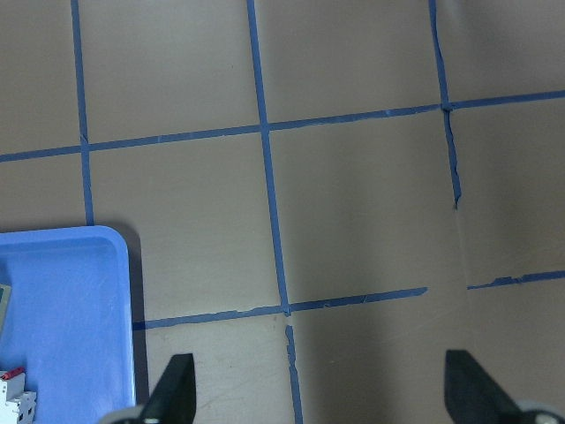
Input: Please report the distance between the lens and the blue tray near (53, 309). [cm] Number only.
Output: 52.5
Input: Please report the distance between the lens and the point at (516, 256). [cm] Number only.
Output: 53.6
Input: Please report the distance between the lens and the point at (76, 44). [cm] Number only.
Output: 55.3
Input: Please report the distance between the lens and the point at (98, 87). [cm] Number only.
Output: 54.9
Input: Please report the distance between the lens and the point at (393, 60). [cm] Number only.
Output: 55.4
